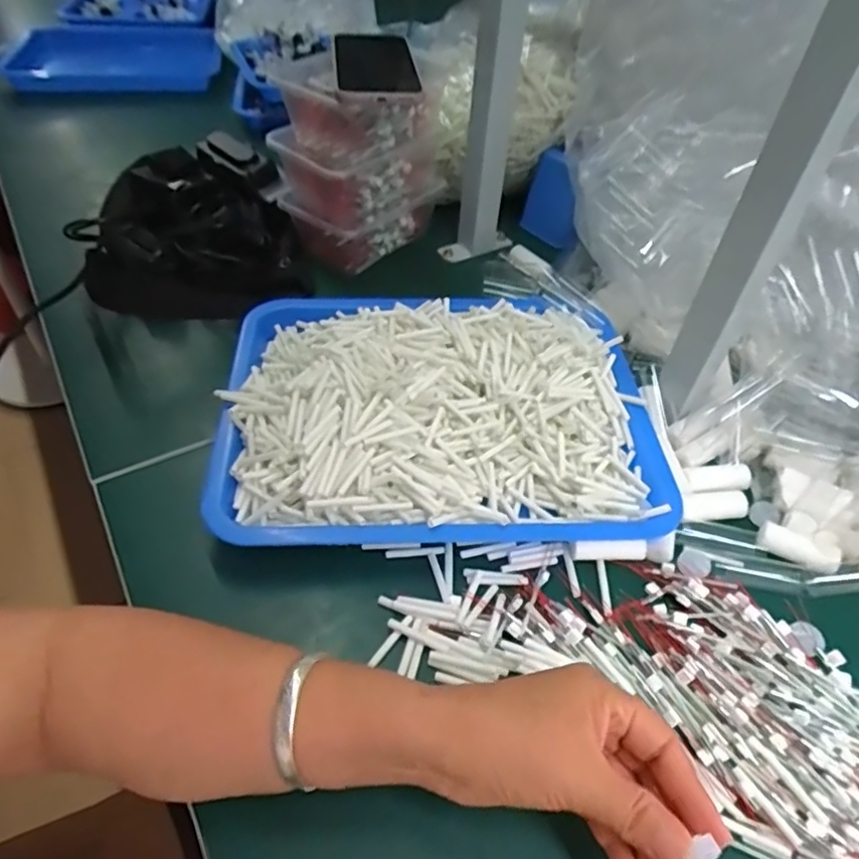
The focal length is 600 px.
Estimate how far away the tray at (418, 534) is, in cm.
47.2
